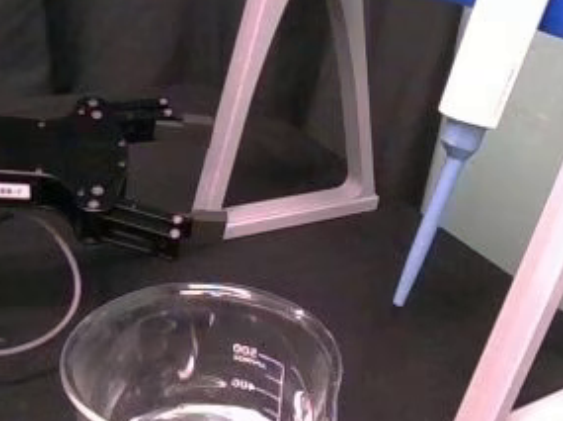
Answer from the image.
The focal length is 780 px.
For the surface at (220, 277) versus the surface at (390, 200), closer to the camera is the surface at (220, 277).
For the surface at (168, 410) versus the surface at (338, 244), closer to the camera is the surface at (168, 410).
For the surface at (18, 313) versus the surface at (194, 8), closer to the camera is the surface at (18, 313).
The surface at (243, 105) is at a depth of fifty-five centimetres.
